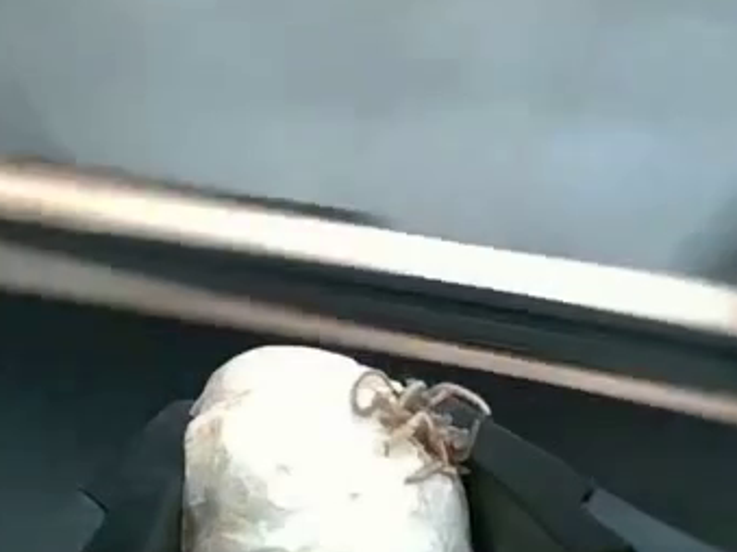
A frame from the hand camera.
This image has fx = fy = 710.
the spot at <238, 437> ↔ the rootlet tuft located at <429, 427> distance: 0.024 m
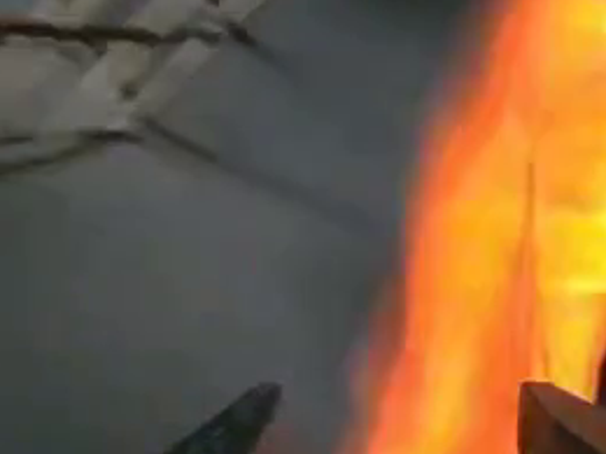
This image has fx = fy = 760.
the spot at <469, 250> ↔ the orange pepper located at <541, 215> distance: 0.013 m
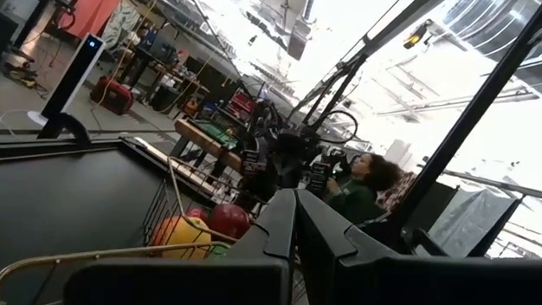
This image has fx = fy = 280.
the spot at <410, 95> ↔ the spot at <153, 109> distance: 4.531 m
